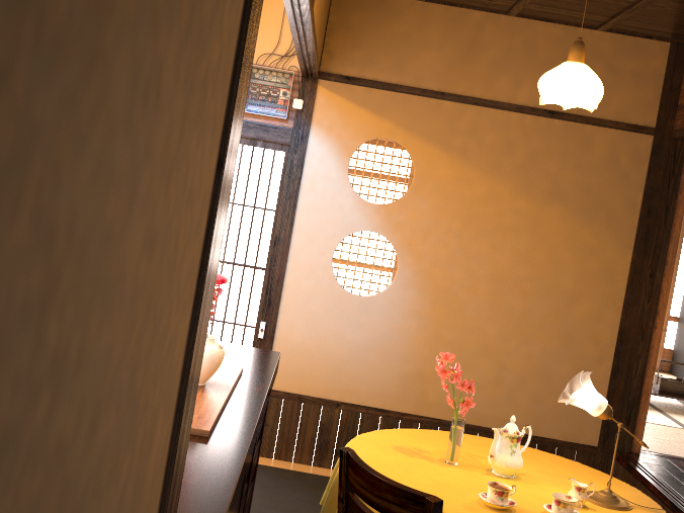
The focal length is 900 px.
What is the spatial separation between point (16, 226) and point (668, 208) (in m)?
5.55

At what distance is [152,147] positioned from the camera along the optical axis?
1101 mm

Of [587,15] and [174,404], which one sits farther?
[587,15]

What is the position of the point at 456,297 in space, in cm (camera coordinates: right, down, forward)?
(73, 26, 575)

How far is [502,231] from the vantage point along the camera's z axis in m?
5.72

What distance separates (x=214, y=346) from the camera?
3.09 m

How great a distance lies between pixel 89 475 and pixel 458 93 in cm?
487

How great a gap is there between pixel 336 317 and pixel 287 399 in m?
0.61

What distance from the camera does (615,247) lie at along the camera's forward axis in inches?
226

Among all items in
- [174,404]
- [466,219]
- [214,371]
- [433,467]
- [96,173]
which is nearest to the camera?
[96,173]

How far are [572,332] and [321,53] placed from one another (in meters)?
2.38

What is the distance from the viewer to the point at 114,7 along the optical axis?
2.70ft

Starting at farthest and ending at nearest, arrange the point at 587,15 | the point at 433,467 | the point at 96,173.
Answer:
the point at 587,15, the point at 433,467, the point at 96,173

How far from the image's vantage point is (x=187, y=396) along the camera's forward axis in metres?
1.78

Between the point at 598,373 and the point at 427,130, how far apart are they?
189cm

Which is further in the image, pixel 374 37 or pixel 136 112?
pixel 374 37

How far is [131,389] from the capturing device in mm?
1247

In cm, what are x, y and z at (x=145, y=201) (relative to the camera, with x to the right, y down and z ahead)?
(-25, -7, 112)

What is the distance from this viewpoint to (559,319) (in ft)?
18.9

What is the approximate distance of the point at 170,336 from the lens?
1520 millimetres

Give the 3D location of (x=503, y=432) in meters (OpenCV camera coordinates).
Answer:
(0.66, 0.72, 3.75)

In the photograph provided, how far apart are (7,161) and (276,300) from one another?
511 centimetres

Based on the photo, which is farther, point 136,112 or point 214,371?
point 214,371
